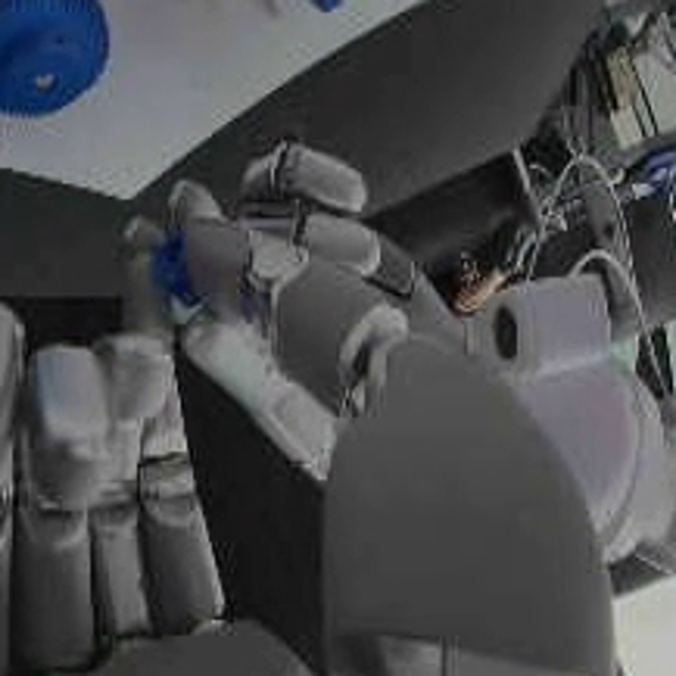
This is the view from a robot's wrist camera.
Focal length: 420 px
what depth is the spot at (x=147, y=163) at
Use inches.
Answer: 10.6
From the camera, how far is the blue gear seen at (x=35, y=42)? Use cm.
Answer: 11.5
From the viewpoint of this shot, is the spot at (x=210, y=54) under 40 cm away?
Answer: yes
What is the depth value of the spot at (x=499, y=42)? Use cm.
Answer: 31.5
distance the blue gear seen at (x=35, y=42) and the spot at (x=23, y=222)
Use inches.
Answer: 7.3
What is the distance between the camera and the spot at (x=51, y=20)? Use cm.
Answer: 11.5
